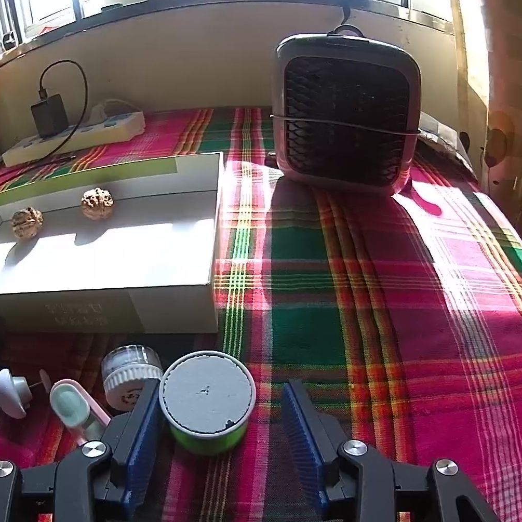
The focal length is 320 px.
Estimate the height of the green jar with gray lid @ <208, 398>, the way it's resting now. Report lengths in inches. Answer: approximately 1.3 inches
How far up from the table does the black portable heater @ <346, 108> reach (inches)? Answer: approximately 5.0 inches
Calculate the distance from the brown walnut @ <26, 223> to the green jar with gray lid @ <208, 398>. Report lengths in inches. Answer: approximately 8.7 inches
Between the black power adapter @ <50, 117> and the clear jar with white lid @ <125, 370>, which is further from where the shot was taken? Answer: the black power adapter
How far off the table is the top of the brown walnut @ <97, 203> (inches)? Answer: approximately 1.0 inches
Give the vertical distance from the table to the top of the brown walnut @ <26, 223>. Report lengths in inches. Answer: approximately 1.1 inches
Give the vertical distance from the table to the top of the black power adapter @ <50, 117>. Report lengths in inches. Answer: approximately 3.5 inches
